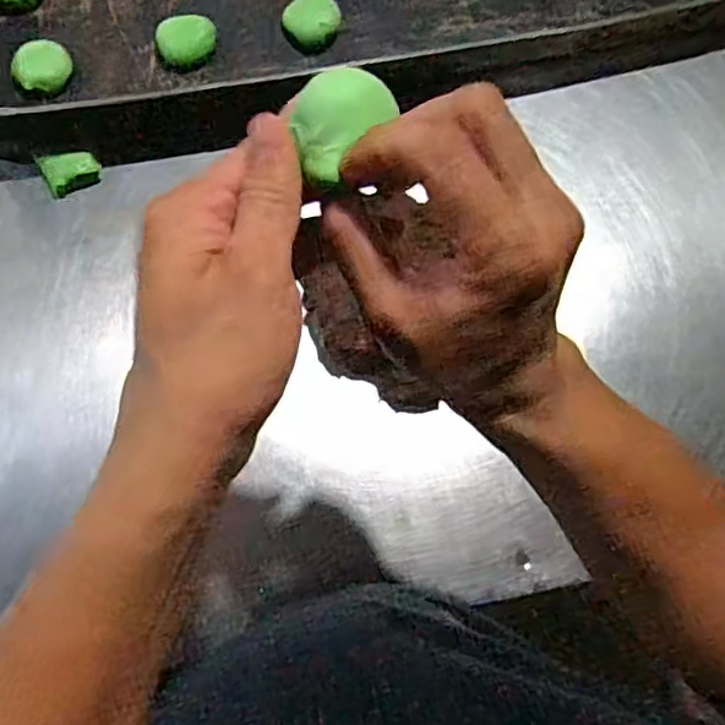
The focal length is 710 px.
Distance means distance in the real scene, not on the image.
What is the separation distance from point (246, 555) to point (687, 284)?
42.4 cm

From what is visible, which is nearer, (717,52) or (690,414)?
(690,414)

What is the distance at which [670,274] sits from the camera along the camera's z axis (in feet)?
2.006

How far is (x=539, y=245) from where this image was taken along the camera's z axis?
0.784ft

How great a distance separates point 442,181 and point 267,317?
0.072 m

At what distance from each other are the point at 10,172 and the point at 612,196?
53.5 centimetres

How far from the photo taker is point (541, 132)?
643 mm

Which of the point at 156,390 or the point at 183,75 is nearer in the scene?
the point at 156,390

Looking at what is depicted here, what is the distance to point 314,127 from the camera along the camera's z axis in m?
0.253

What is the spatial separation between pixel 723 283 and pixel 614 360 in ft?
0.420

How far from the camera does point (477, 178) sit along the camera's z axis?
226mm

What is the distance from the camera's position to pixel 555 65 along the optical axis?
66.6 cm

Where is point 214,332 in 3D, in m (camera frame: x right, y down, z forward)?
(-0.047, -0.010, 0.223)

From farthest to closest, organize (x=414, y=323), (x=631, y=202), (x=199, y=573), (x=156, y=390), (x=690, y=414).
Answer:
(x=631, y=202), (x=690, y=414), (x=199, y=573), (x=414, y=323), (x=156, y=390)

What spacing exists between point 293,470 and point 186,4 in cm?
46.2

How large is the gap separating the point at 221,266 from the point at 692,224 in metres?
0.539

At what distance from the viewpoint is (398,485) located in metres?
0.554

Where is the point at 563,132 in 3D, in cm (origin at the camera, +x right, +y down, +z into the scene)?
(18.7, -21.4, 64.9)

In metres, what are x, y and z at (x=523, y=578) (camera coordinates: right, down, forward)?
(0.118, 0.158, 0.543)

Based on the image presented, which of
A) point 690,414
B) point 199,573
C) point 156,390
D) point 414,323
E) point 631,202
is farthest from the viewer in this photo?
point 631,202

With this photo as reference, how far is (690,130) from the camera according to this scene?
0.659 m

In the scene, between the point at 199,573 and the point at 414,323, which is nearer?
the point at 414,323

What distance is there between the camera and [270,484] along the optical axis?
1.788 ft
